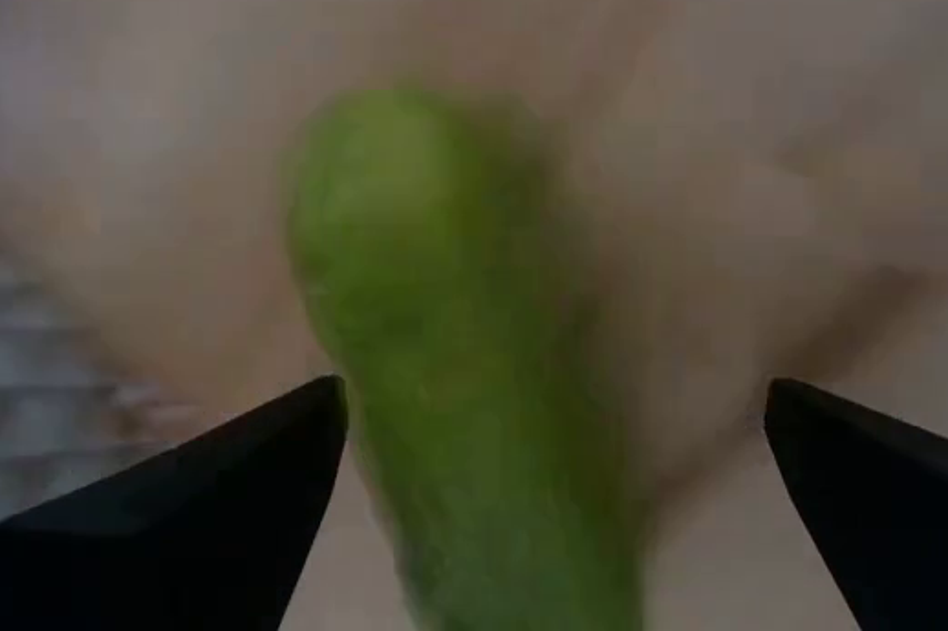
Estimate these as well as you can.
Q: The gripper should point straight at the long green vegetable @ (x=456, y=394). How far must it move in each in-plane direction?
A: 2.1 cm left / 0.2 cm up
